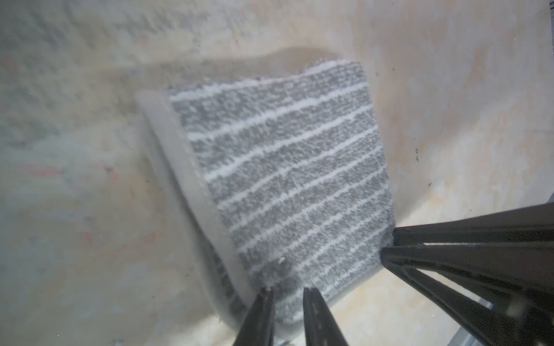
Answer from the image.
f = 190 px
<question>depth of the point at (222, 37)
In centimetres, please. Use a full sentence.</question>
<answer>Looking through the camera, the point at (222, 37) is about 10.0 centimetres away.</answer>
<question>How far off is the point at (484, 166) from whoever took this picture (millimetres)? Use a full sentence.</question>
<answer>From the lens, the point at (484, 166) is about 235 millimetres away.</answer>
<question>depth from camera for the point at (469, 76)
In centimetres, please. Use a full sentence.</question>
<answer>The camera sees the point at (469, 76) at a depth of 21.1 centimetres.</answer>
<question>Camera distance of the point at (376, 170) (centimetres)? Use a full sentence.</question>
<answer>Relative to the camera, the point at (376, 170) sits at a depth of 12.3 centimetres.</answer>
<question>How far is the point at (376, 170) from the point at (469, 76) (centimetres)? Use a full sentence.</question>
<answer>In the real scene, the point at (376, 170) and the point at (469, 76) are separated by 19.8 centimetres, point to point.</answer>
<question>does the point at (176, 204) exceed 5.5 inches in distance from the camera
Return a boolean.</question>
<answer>false</answer>
